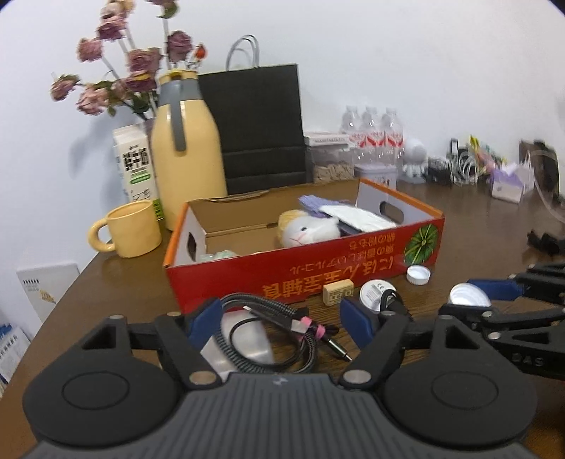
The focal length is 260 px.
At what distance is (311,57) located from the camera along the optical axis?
60.0cm

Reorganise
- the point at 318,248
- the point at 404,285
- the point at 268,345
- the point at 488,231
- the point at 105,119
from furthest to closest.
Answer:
1. the point at 105,119
2. the point at 488,231
3. the point at 404,285
4. the point at 318,248
5. the point at 268,345

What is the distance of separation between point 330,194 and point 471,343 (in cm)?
42.9

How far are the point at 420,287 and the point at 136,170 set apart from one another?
1.874ft

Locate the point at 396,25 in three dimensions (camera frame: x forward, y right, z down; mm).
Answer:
(564, 358, -654)

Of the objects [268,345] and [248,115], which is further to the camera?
[248,115]

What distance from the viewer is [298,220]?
32.8 cm

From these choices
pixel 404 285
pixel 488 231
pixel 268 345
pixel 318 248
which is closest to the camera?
pixel 268 345

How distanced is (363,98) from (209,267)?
0.679 meters

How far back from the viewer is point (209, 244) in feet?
1.392

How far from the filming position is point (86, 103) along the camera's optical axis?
36.8 cm

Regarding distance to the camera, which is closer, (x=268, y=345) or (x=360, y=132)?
(x=268, y=345)

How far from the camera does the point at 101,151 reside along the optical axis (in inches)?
24.29

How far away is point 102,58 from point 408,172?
0.987 metres

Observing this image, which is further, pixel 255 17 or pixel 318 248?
pixel 255 17

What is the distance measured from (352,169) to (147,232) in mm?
474

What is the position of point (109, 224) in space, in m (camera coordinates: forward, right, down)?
(0.382, -0.294, -0.020)

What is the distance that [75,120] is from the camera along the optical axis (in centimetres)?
56.0

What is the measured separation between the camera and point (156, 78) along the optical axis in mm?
431

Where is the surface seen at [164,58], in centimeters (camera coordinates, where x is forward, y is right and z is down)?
(43.6, -25.3, -38.5)

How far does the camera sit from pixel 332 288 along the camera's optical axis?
26.1 cm

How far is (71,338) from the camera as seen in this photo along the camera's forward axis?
0.224m

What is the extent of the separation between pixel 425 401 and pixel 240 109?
61.4cm
